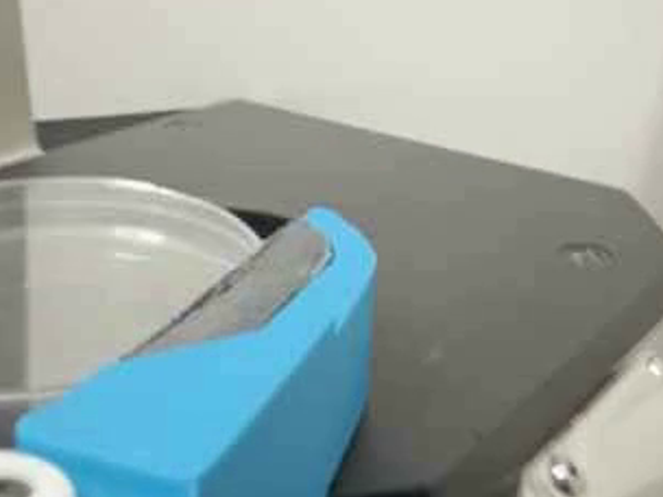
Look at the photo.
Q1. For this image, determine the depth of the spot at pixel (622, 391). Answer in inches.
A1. 7.2 inches

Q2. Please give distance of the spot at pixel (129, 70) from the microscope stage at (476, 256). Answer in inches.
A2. 16.0 inches

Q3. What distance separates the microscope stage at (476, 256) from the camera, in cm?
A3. 22.5 centimeters

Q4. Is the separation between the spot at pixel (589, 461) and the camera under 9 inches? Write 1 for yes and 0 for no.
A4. 1

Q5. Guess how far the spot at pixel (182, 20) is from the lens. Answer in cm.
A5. 54.2 centimeters

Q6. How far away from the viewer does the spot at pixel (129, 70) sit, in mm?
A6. 583 millimeters

